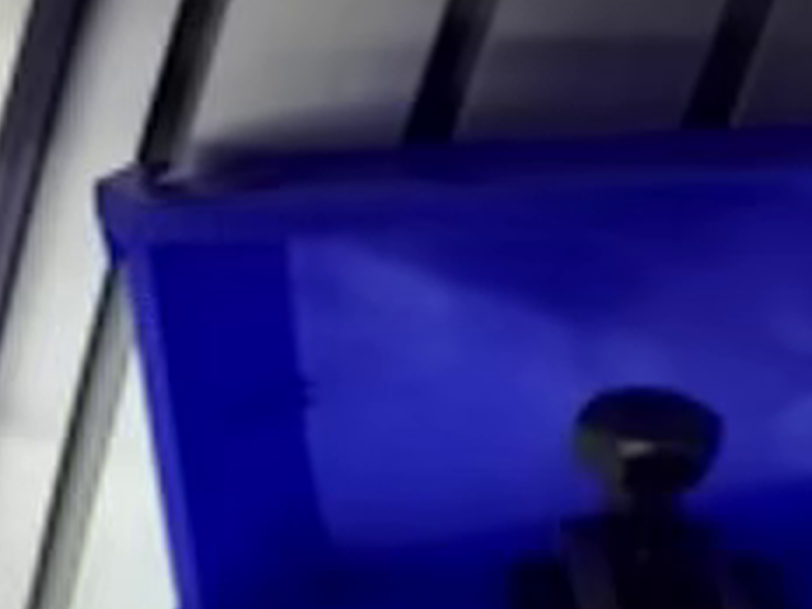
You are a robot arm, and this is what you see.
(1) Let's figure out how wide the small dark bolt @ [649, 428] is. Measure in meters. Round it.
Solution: 0.02 meters.
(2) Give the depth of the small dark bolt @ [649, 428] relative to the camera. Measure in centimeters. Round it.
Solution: 16 centimeters.
